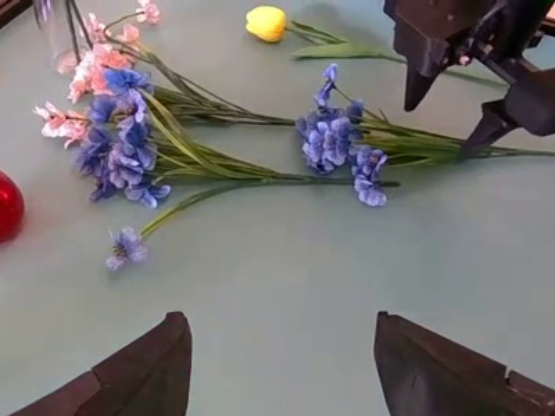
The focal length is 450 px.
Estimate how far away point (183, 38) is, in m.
0.523
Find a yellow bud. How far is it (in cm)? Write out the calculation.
Position in the image: (258, 28)
Opposite edges: (247, 23), (286, 23)
Apparent span = 286 − 247 = 39 px
Real span ≈ 4.5 cm
Depth = focal length × real span / apparent span = 450 × 4.5 / 39 = 51.9 cm
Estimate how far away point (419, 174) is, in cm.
42.3
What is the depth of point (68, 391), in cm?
6.7
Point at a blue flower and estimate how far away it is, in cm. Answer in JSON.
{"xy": [128, 248], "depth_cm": 34.3}
